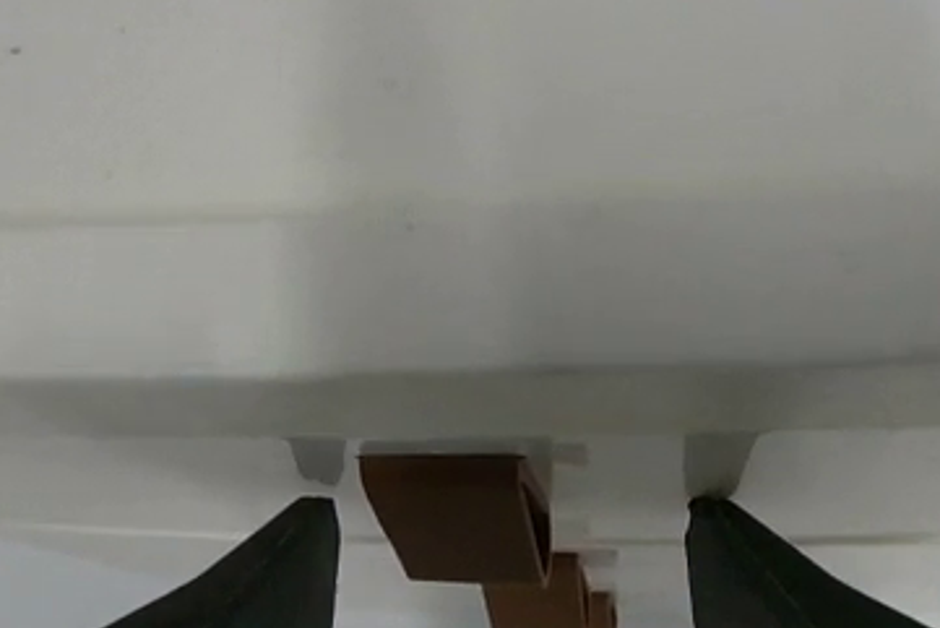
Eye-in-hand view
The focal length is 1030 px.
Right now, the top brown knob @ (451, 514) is 2 centimetres from the gripper tips.
